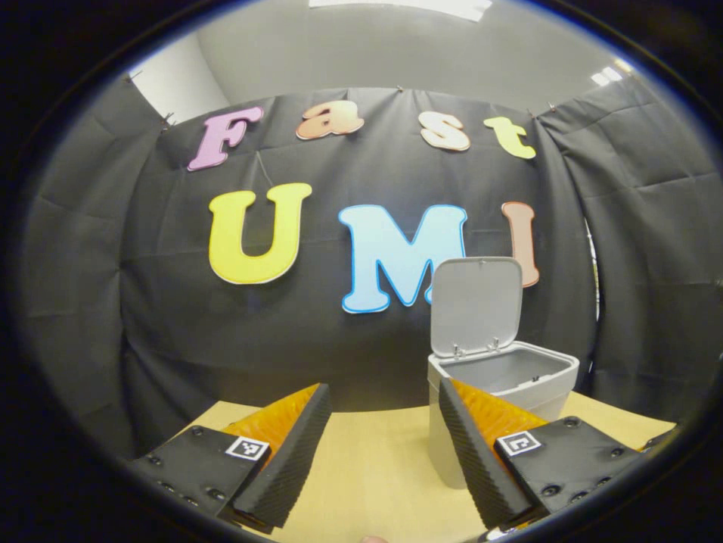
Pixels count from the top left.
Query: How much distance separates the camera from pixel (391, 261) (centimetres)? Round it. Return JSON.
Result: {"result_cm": 69}
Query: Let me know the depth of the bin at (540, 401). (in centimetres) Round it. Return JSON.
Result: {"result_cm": 22}
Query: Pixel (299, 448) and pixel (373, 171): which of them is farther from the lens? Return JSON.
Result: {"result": "pixel (373, 171)"}
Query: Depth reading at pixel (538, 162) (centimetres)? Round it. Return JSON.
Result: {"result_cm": 81}
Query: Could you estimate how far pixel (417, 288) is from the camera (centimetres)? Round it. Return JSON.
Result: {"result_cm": 68}
